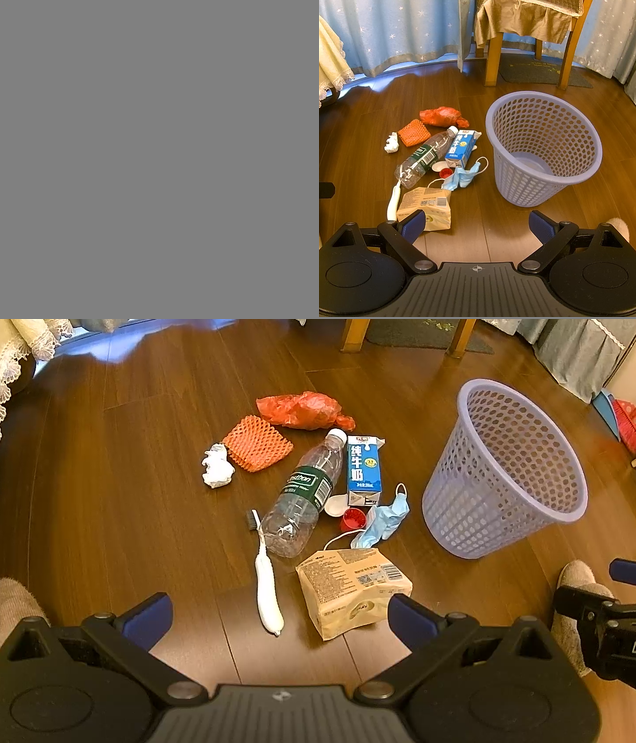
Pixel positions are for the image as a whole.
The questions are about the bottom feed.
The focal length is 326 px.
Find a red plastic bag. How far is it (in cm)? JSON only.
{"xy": [303, 410], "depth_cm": 51.4}
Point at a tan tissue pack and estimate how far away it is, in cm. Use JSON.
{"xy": [354, 589], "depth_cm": 34.2}
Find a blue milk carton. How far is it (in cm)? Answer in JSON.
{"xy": [362, 470], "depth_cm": 47.1}
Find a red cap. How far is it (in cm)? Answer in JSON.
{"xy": [354, 519], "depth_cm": 47.6}
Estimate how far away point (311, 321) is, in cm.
78.0
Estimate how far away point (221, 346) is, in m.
0.68
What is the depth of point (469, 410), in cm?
40.1
